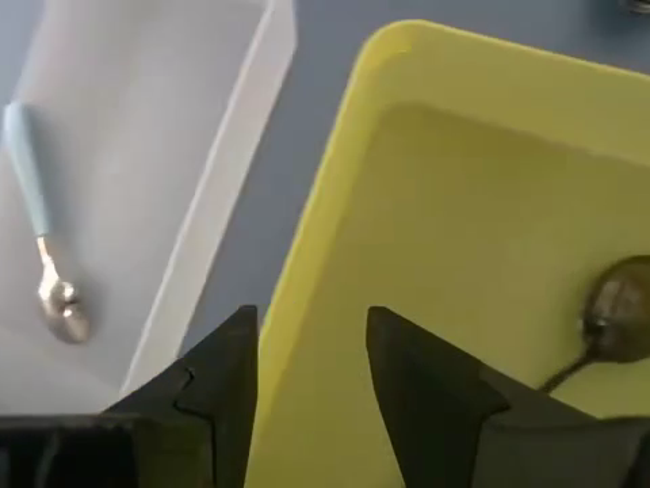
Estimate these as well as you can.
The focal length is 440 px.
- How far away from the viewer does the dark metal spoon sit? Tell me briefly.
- 20.0cm, roughly.
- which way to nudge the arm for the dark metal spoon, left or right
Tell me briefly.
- Right, that's it.
